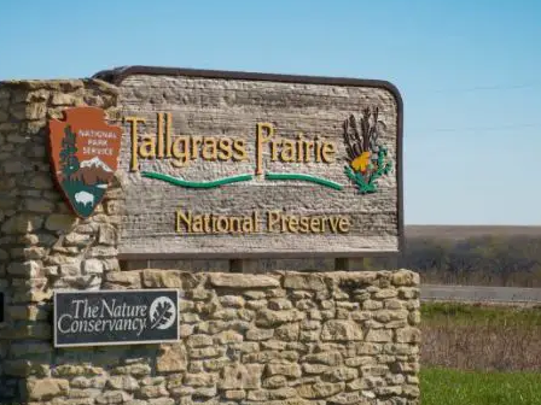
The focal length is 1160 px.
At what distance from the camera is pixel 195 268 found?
17102 mm

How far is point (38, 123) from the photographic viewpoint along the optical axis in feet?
35.0

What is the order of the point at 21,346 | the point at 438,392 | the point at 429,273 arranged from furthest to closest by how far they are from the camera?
the point at 429,273 > the point at 438,392 > the point at 21,346

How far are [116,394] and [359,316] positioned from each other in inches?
114

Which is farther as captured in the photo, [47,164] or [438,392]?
[438,392]

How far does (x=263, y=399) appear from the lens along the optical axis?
1182 centimetres

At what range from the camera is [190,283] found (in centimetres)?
1146

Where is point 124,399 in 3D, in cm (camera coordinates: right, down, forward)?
(-138, 187, 1099)

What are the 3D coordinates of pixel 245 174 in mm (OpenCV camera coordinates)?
(-257, -294, 12070)

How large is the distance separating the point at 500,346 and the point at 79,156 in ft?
39.2

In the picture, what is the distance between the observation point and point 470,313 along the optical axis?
2732 centimetres

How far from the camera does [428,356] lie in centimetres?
2061

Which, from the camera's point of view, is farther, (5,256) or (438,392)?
(438,392)

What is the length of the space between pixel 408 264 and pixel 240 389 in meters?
38.8

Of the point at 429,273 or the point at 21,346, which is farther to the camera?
the point at 429,273

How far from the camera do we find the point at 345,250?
12.7m

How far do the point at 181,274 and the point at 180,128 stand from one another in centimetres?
147

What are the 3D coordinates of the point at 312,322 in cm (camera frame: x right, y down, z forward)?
(43, 125, 1213)

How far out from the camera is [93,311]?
35.4 feet

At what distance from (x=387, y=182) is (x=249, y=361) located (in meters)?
2.72

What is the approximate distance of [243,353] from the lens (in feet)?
38.5

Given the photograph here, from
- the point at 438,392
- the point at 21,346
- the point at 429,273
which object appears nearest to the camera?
the point at 21,346

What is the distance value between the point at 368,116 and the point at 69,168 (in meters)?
3.74
